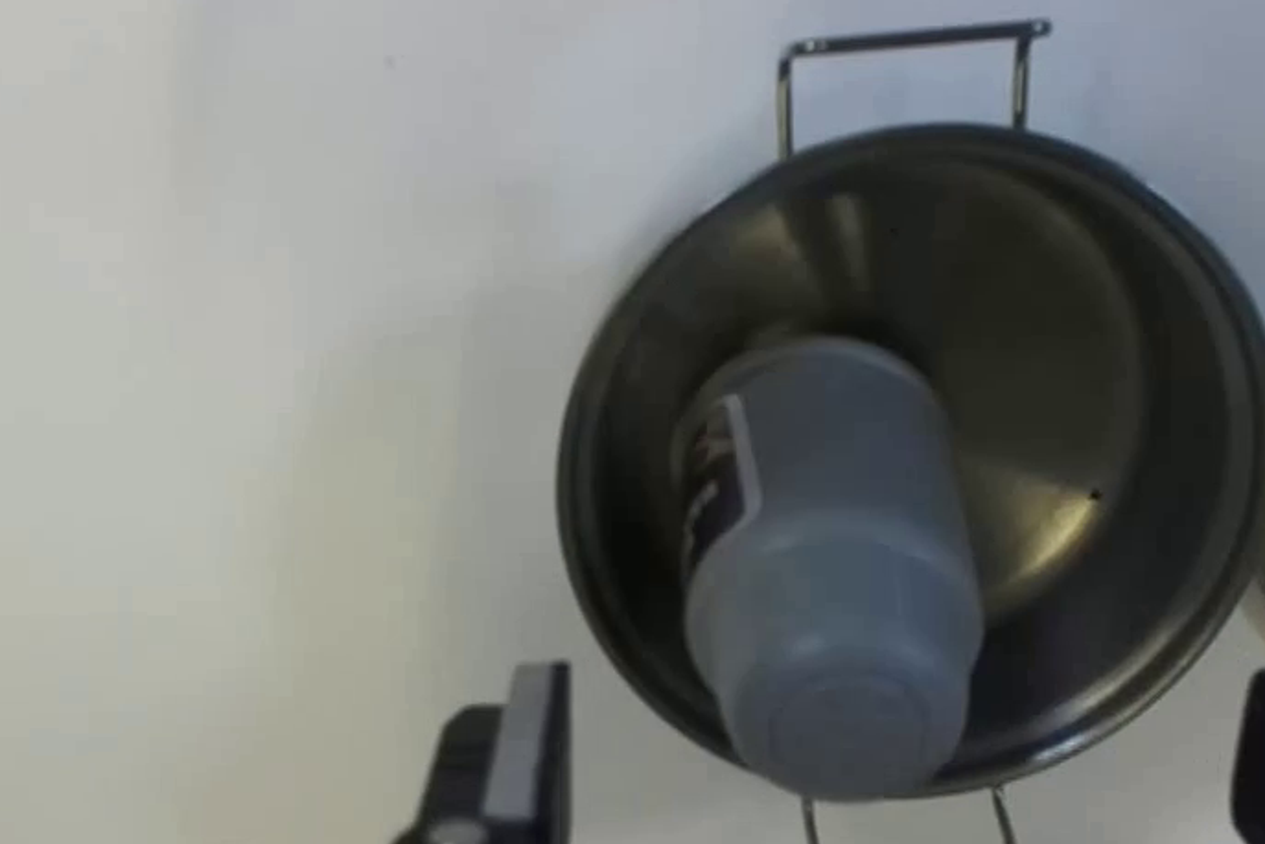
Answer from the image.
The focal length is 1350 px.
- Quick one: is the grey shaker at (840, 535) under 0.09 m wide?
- Yes
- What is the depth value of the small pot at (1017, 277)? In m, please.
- I'd estimate 0.198 m.
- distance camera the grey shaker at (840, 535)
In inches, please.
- Close to 6.7 in.
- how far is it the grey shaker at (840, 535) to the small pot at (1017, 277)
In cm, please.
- About 5.6 cm.
